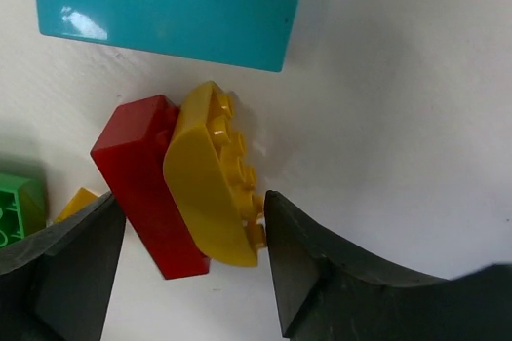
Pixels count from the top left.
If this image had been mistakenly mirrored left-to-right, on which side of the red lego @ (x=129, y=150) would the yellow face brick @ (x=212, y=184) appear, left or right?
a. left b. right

a

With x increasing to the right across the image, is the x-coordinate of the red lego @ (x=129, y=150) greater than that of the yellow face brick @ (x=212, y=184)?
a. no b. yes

a

